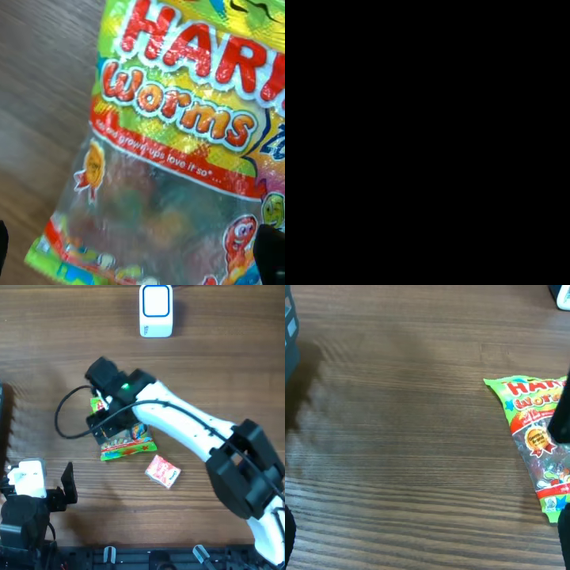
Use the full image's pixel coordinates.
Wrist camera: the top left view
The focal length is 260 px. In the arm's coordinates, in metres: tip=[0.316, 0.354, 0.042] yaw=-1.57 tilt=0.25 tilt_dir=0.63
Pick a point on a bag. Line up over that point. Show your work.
Bag: at (212, 142)
Spot straight below the gripper: (137, 210)
Offset right in the image ~ 0.029 m
Offset up in the image ~ 0.032 m
Image right, in the arm's axes = (cos(yaw), sin(yaw)) = (cos(-1.57), sin(-1.57)) = (0.001, -1.000)
Image up, in the arm's axes = (-sin(yaw), cos(yaw)) = (1.000, 0.001)
Move = offset right * image right + offset up * image up = 0.029 * (0.001, -1.000) + 0.032 * (1.000, 0.001) = (0.032, -0.029) m
Target = tip + move = (0.316, 0.354) + (0.032, -0.029) = (0.348, 0.325) m
Length of the move = sqrt(0.032**2 + (-0.029)**2) = 0.043 m
Lined up to begin with (within 0.02 m)? 0.043 >= 0.02, so no
